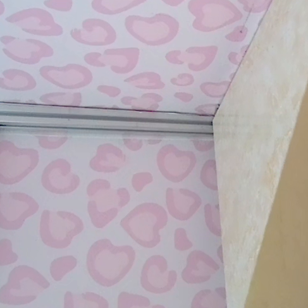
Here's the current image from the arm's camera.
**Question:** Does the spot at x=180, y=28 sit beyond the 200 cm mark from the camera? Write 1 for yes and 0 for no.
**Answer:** 0

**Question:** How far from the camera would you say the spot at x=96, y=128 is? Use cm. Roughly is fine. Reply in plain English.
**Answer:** From the viewpoint of this photo, the spot at x=96, y=128 is 83 cm away.

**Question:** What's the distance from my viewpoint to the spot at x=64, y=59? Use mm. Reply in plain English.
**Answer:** Seen from the camera, the spot at x=64, y=59 lies at a depth of 705 mm.

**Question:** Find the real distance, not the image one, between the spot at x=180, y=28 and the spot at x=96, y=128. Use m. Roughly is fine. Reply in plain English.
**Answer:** distance from the spot at x=180, y=28 to the spot at x=96, y=128 is roughly 0.27 m

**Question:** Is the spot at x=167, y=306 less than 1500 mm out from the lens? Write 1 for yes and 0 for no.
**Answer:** 1

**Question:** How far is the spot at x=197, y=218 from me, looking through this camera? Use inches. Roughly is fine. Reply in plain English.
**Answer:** Measured from the camera, the spot at x=197, y=218 is 32 in away.

